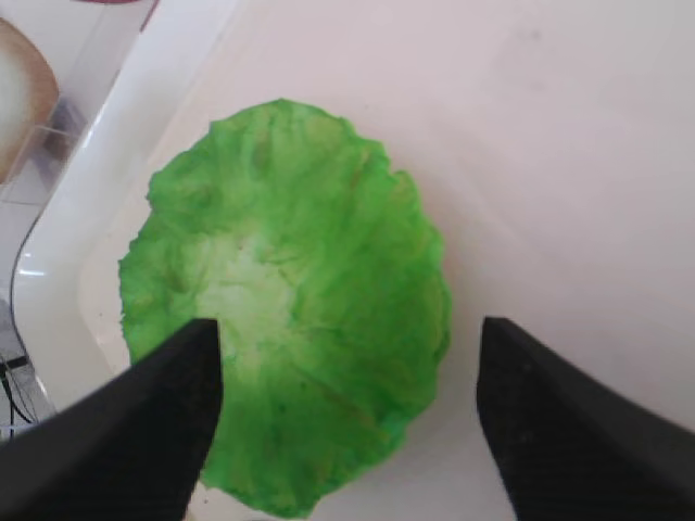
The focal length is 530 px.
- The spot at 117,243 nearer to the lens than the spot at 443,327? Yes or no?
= no
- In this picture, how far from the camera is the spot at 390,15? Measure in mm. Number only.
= 175
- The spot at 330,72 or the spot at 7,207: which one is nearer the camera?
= spot at 330,72
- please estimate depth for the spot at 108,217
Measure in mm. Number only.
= 237
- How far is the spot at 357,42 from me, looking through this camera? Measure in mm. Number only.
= 180
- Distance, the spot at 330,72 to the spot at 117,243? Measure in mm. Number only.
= 125
